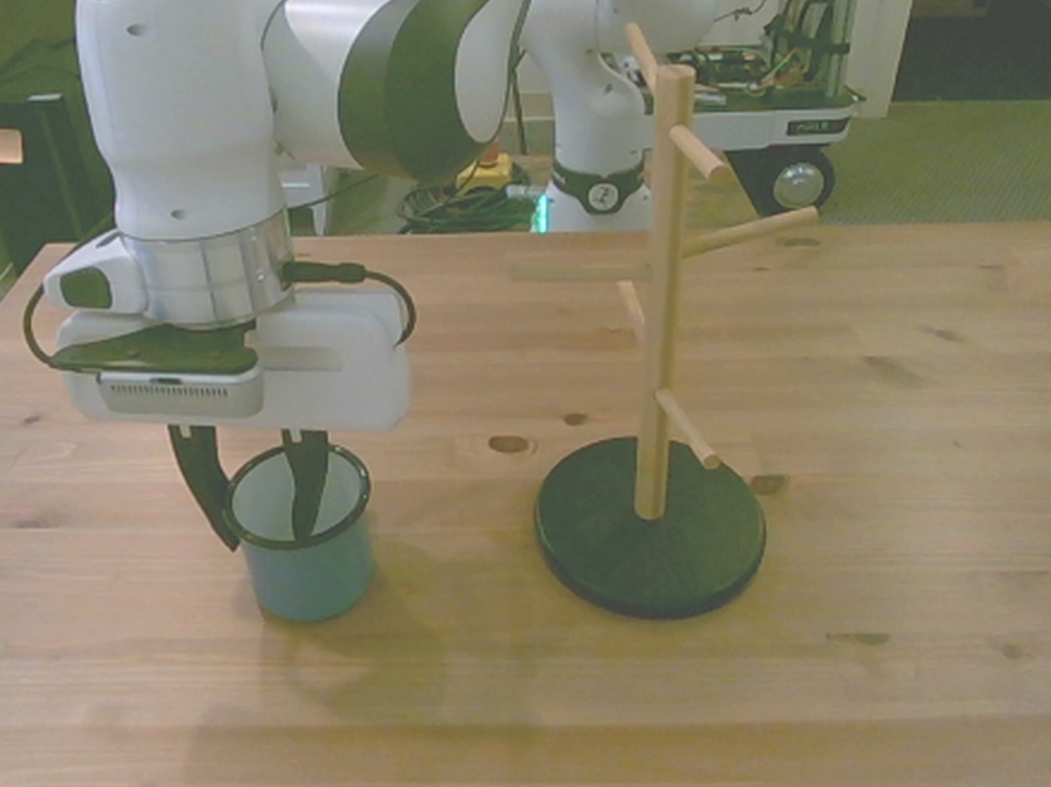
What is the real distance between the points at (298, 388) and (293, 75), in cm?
16.8
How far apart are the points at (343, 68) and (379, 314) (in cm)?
12.9
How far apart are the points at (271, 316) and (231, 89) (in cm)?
12.2
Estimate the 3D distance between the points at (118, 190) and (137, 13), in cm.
9.4
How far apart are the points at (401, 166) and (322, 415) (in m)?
0.15
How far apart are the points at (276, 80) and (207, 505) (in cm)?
26.5
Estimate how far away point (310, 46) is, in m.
0.47
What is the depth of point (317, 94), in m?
0.47
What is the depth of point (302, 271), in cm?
49.0
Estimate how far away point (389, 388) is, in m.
0.50
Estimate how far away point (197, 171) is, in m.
0.44
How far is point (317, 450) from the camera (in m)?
0.54
